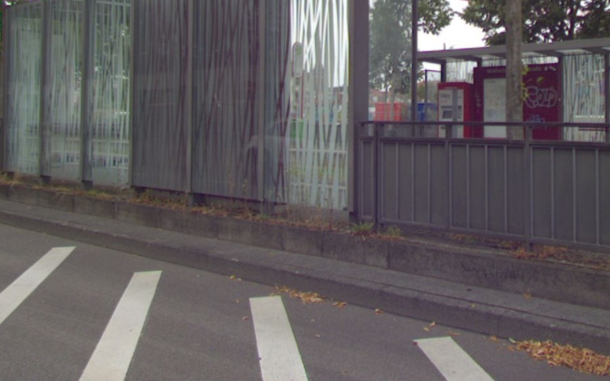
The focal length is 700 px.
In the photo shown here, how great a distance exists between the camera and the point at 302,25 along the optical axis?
6.82 meters

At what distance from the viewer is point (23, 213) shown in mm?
9651

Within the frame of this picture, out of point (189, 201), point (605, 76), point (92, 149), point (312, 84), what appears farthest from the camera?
point (605, 76)

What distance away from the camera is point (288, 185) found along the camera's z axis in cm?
712

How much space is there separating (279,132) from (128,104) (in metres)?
2.52

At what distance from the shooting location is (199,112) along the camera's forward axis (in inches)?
308

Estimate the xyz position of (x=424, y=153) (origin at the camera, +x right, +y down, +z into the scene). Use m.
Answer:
(0.98, -0.30, 5.68)

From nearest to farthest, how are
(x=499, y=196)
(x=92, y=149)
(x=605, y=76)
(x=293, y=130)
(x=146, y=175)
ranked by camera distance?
(x=499, y=196) → (x=293, y=130) → (x=146, y=175) → (x=92, y=149) → (x=605, y=76)

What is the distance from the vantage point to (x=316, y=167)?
21.7 ft

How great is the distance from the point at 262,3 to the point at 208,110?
1488mm

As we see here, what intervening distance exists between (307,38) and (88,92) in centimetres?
415

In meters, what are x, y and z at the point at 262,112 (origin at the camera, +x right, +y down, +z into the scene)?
(-0.44, -0.79, 7.30)

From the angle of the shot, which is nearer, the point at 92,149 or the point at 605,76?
the point at 92,149

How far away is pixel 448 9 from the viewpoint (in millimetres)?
19685

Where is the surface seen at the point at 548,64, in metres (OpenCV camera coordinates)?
(6.23, -3.12, 17.32)

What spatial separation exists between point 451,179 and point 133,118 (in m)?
4.60

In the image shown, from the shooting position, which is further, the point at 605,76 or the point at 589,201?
the point at 605,76

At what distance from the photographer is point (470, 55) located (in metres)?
17.1

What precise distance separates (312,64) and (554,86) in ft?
41.0

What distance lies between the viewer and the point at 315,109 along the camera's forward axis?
21.4 feet

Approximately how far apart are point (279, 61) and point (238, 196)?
4.86 ft

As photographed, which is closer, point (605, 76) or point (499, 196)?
point (499, 196)

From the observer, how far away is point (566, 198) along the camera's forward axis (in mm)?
4820
